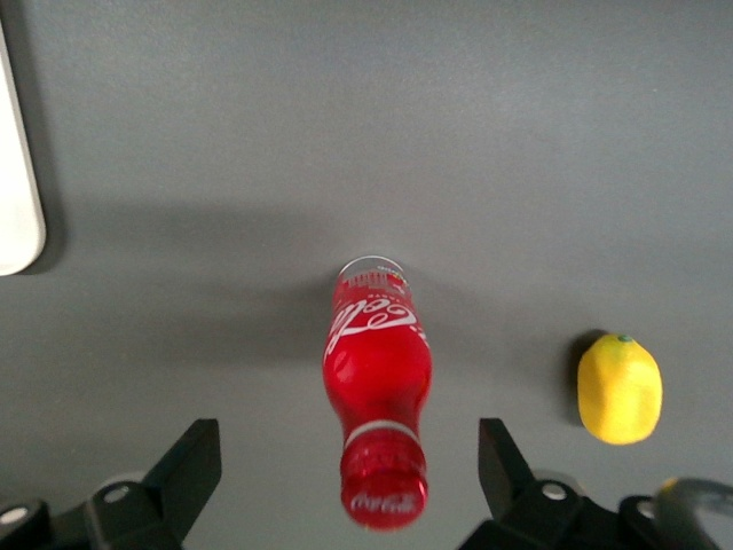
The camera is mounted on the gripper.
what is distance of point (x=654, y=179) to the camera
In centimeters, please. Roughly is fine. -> 29
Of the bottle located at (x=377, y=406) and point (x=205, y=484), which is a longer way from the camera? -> bottle located at (x=377, y=406)
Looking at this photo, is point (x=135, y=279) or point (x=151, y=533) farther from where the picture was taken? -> point (x=135, y=279)
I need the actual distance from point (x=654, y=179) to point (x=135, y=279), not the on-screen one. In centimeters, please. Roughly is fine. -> 35
